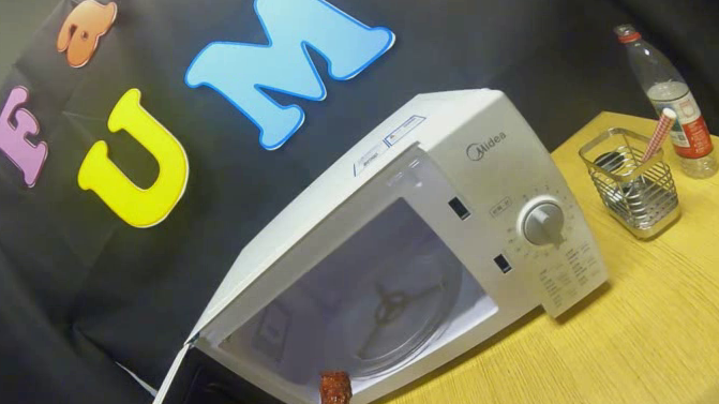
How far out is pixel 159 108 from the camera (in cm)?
65.2

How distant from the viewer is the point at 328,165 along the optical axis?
68.0 centimetres

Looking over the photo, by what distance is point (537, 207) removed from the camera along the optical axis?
24.5 cm

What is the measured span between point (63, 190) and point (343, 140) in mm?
733

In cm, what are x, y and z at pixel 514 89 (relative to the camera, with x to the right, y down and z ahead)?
(27.8, -24.9, 57.0)

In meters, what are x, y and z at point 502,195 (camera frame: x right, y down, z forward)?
(0.103, -0.009, 0.241)

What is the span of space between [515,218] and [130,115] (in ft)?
2.582

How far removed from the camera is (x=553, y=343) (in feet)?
0.888

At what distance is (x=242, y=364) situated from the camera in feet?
1.026

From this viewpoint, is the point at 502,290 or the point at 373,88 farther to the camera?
the point at 373,88

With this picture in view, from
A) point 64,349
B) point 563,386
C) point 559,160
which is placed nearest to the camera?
point 563,386

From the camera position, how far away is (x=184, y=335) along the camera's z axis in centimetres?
75.5

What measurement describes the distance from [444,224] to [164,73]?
0.700 m

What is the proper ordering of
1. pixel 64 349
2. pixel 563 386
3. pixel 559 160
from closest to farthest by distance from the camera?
pixel 563 386 → pixel 559 160 → pixel 64 349

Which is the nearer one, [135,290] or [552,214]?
[552,214]

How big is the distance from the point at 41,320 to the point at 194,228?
0.593 meters

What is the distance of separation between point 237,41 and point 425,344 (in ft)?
2.242

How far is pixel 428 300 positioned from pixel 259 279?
214 millimetres

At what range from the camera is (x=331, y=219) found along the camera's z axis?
0.836 feet

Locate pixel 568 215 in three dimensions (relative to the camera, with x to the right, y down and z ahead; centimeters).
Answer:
(16.9, 0.3, 25.0)

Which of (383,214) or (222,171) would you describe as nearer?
(383,214)

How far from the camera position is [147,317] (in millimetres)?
742

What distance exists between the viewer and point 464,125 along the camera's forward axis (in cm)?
22.3
